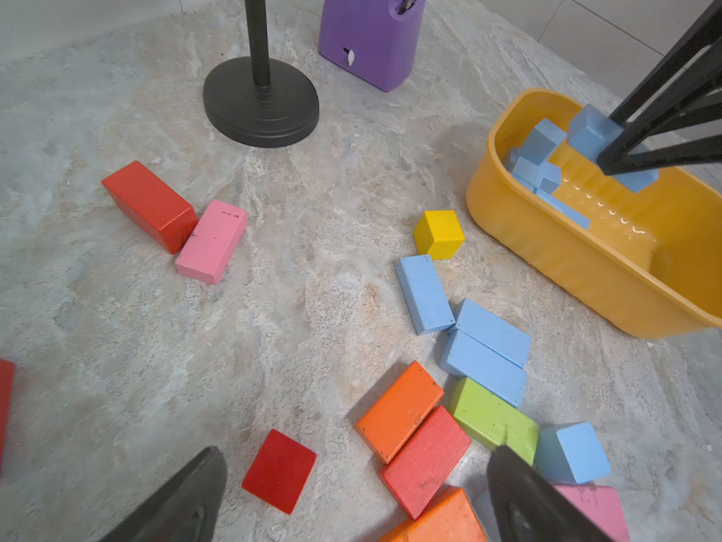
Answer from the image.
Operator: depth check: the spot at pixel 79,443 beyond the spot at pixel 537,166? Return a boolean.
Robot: false
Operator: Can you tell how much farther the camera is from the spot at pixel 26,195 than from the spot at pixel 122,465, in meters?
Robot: 0.059m
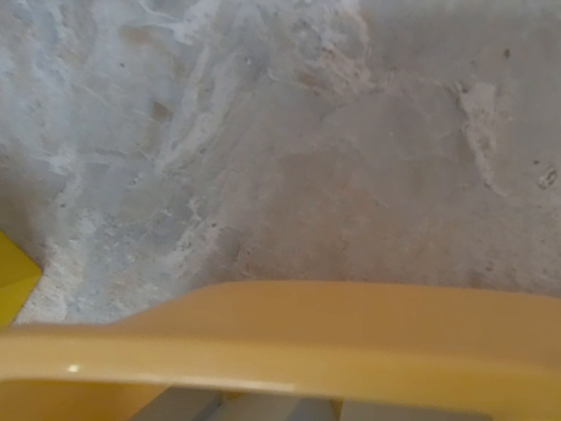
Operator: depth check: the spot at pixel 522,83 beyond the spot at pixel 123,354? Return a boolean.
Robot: true
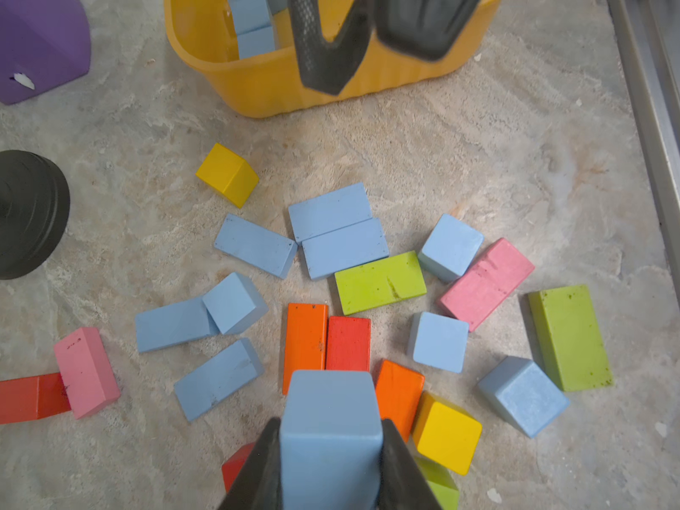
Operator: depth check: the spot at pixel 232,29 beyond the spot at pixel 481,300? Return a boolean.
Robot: true
